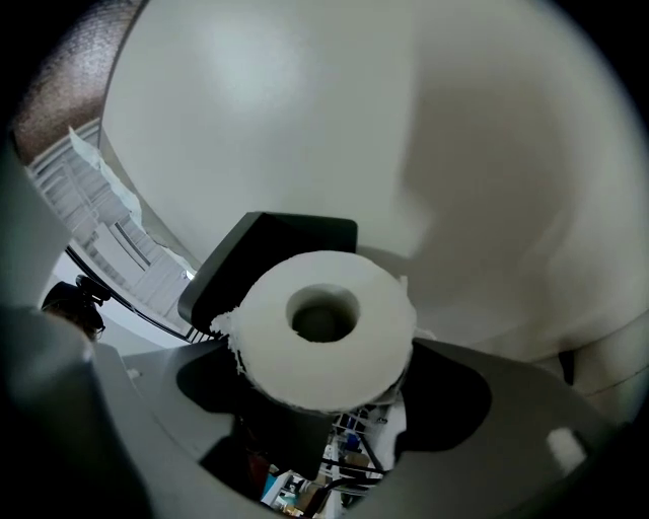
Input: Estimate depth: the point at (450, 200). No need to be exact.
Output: That's 0.07 meters.
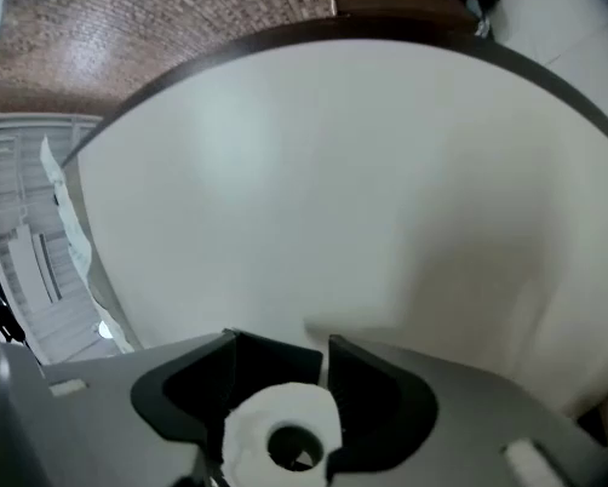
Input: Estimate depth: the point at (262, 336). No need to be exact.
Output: That's 0.16 meters.
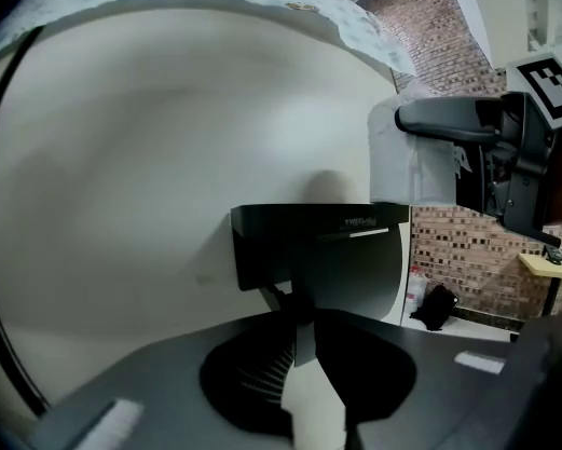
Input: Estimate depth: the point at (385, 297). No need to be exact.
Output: That's 0.13 meters.
